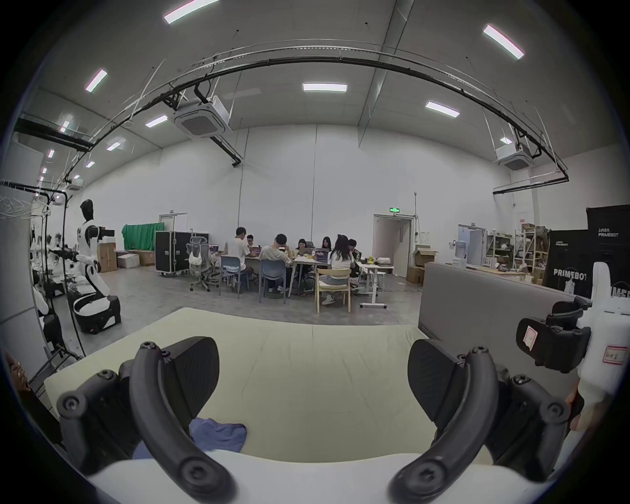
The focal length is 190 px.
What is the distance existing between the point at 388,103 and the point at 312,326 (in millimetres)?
6143

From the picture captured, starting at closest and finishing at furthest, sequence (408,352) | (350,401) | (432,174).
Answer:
(350,401)
(408,352)
(432,174)

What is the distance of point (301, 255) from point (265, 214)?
7.829 feet

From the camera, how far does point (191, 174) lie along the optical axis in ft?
19.415

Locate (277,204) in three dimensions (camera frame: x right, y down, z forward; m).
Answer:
(-1.239, -1.590, 5.918)

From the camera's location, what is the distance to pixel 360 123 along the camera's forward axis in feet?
17.029

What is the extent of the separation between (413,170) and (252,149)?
5857mm

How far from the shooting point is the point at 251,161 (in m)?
5.857

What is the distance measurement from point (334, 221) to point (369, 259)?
9.345 feet

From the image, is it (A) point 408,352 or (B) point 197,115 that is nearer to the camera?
(A) point 408,352

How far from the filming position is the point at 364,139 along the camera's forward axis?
5699 mm

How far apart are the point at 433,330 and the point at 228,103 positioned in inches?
270.70

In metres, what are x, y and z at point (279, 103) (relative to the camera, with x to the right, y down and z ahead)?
(-1.123, -4.647, 4.531)

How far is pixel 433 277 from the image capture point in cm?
111.6

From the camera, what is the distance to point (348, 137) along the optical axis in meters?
5.714

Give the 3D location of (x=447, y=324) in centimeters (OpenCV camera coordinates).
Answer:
(78.7, 42.7, 88.0)

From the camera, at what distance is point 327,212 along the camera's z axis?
19.334 ft

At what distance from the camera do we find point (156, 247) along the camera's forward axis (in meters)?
3.986

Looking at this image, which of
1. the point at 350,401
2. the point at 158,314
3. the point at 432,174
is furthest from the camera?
the point at 432,174

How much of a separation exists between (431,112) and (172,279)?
9.081 m

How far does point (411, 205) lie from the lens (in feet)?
19.033

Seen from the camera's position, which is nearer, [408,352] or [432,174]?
[408,352]
